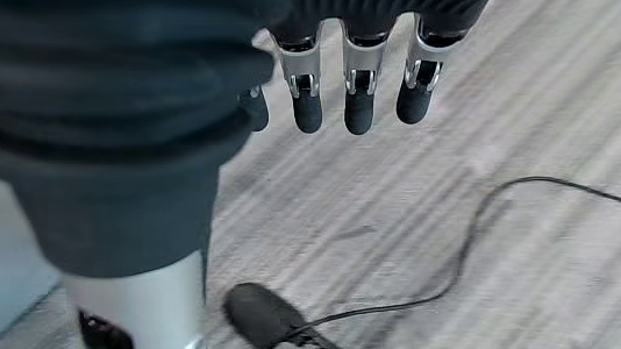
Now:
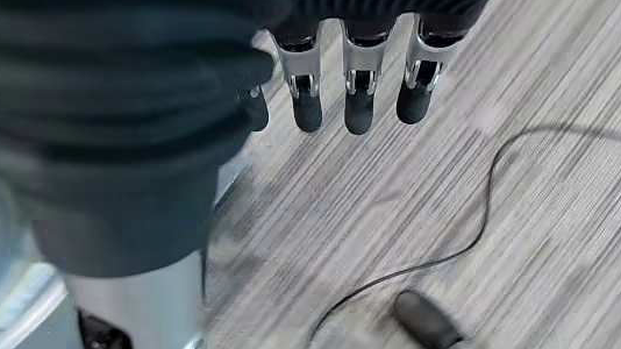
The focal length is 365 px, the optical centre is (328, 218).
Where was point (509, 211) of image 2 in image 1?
[494, 267]
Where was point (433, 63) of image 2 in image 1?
on the gripper
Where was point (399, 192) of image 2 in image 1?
[369, 228]
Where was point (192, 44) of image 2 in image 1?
on the gripper
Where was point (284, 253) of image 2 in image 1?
[220, 281]
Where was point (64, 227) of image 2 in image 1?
on the gripper
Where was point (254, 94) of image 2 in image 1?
on the gripper
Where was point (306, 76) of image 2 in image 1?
on the gripper
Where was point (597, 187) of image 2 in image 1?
[595, 255]
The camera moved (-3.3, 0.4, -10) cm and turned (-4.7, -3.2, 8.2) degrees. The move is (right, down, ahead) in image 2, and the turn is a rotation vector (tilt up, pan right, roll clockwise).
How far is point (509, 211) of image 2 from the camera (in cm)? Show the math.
In image 1: (494, 267)
Lens distortion: small
Without the rotation = (494, 267) rotated by (4.7, 3.2, -8.2) degrees = (522, 212)
Disparity in x = 522 - 509 = 13 px
Pixels from centre = 522 - 328 = 194 px
Depth = (focal length × move right - pixels from centre × move ahead) / disparity = (365 × (-3.3) - 194 × (-10)) / 13 = (-1204.5 - (-1940)) / 13 = 735.5 / 13 = 56.6 cm
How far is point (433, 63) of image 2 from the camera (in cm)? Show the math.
In image 1: it moves with the camera, so can't triangulate
Depth by eye ≈ 13.8 cm
